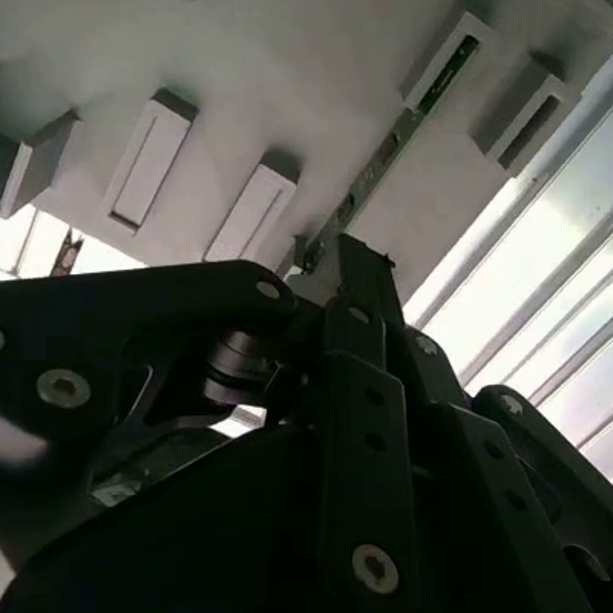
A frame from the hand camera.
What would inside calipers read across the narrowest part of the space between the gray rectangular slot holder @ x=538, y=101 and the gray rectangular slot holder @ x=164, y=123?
105 mm
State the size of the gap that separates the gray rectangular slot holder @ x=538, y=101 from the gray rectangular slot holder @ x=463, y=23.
21 mm
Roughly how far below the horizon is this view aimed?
58 degrees
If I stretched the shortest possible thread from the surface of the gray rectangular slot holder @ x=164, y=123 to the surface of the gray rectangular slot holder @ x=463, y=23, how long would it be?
77 mm
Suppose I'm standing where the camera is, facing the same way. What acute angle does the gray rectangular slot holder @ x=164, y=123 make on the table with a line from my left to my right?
59 degrees
